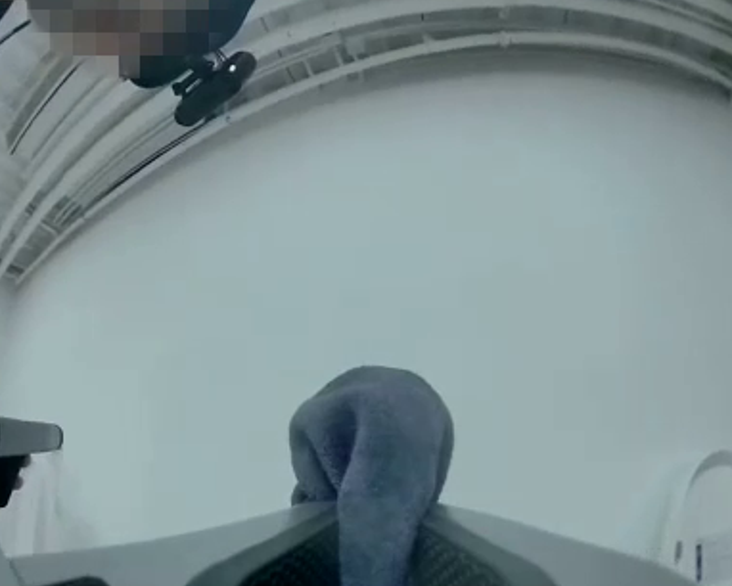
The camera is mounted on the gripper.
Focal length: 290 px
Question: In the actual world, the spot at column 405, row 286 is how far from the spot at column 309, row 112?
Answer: 100.0 cm.

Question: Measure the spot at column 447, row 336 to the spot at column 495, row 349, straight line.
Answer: 10.8 cm.

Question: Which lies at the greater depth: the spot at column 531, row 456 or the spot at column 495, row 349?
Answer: The spot at column 495, row 349.

